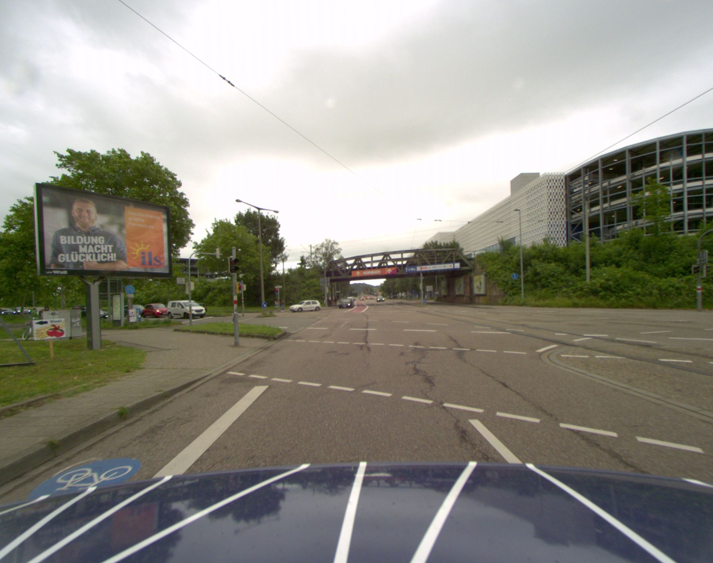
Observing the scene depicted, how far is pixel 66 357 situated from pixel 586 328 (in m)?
18.6

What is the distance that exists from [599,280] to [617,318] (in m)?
13.1

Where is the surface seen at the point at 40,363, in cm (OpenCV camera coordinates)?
(-835, 219, 866)

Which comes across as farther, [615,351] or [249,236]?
[249,236]

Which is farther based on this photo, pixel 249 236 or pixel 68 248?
pixel 249 236

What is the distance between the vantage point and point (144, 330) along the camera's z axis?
2072 centimetres

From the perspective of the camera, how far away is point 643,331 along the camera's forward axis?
39.0ft

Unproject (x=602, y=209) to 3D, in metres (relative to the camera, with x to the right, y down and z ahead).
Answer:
(50.48, -14.55, 66.34)

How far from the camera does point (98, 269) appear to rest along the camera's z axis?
11.2m

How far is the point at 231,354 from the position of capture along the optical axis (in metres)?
10.4

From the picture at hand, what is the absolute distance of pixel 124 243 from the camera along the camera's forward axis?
1187 cm

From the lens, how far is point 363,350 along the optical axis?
1000 cm

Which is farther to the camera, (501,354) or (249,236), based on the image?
(249,236)

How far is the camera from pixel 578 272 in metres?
33.1

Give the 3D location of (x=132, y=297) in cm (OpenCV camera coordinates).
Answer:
(-1517, 116, 2233)

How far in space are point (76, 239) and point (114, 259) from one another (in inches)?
45.7

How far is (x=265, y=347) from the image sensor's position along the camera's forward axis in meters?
11.9

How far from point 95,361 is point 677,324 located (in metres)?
21.5

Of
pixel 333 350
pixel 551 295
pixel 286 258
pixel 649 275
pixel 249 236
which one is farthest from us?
pixel 286 258

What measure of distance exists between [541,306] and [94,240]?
1304 inches

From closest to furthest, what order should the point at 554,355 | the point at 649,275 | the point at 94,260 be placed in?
1. the point at 554,355
2. the point at 94,260
3. the point at 649,275

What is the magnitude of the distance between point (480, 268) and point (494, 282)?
4751 mm

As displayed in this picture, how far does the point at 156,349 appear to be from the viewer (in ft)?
38.3
